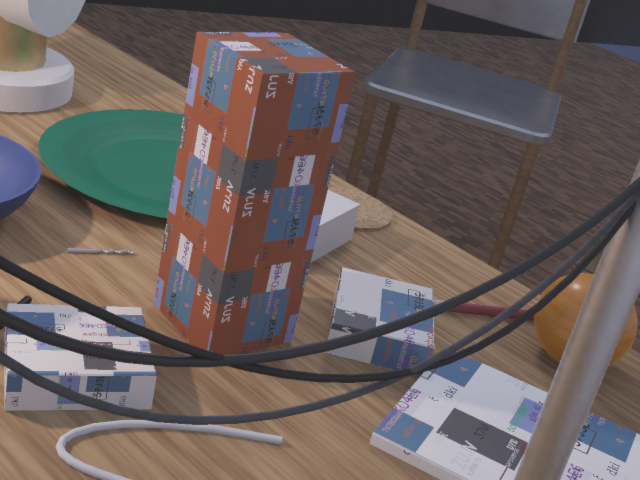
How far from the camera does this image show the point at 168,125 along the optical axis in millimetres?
983

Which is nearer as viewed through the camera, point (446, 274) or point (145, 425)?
point (145, 425)

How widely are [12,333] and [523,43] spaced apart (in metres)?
4.693

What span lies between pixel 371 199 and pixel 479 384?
1.003 feet

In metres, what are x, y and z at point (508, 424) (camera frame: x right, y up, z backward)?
(0.127, -0.124, -0.644)

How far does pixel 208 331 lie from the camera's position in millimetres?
642

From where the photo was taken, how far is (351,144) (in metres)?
3.120

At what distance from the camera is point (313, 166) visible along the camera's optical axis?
620 millimetres

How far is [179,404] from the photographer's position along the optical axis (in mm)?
603

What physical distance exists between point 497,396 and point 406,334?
76 millimetres

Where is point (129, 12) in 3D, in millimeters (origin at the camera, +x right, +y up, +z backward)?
(-780, 931, -3928)

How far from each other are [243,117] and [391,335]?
0.199 m

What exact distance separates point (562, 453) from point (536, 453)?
0.012 metres

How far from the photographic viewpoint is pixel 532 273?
2.549 meters

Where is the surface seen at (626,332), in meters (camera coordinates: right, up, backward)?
(0.227, -0.069, -0.711)

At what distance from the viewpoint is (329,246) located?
0.828 m

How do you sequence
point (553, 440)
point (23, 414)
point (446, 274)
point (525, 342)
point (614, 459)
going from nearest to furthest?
point (553, 440), point (23, 414), point (614, 459), point (525, 342), point (446, 274)

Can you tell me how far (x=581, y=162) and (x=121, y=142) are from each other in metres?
2.774

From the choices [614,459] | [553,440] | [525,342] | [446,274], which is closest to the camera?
[553,440]

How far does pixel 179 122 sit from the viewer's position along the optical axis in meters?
0.993

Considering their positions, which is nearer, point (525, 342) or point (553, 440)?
point (553, 440)

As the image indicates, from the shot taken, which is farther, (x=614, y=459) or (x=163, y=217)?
(x=163, y=217)

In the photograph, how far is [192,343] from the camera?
26.00 inches
